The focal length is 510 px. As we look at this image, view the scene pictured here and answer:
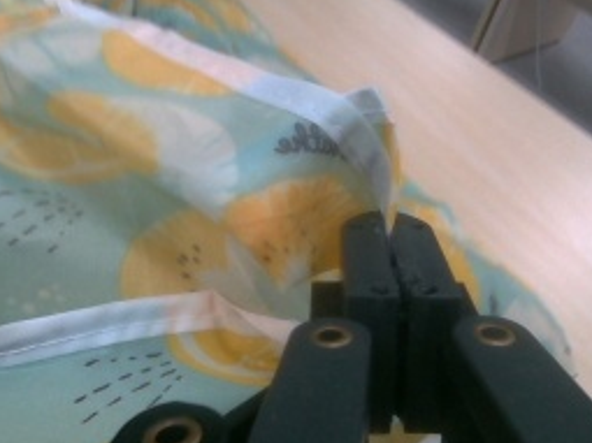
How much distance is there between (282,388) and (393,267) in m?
0.037

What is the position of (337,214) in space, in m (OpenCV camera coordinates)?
(0.012, -0.002, 0.139)

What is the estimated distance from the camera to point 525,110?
1.257 ft

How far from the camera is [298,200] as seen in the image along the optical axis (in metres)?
0.141

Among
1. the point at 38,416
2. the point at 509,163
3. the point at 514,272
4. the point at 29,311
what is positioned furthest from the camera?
the point at 509,163

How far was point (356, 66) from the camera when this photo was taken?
0.384m

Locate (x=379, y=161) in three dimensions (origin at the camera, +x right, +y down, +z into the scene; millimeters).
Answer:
(21, -15, 126)

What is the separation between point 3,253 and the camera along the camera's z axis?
0.216 metres

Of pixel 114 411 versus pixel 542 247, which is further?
pixel 542 247

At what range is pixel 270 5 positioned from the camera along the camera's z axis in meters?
0.421

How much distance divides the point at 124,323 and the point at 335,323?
151 mm

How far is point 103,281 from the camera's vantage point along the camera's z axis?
21.2cm

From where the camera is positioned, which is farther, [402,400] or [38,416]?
[38,416]

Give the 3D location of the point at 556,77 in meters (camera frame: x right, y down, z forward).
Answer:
(0.853, -0.473, 1.589)

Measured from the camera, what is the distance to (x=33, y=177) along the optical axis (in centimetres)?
23.1

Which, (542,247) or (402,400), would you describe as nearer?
(402,400)

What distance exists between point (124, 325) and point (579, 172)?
311 mm

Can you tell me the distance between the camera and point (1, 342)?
19.4 cm

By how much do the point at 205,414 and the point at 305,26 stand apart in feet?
1.291

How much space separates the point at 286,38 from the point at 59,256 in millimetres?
254

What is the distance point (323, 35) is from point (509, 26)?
1.322 meters

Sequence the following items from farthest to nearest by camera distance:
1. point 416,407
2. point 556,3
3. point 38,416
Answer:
point 556,3 → point 38,416 → point 416,407

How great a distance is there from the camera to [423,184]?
0.309 meters
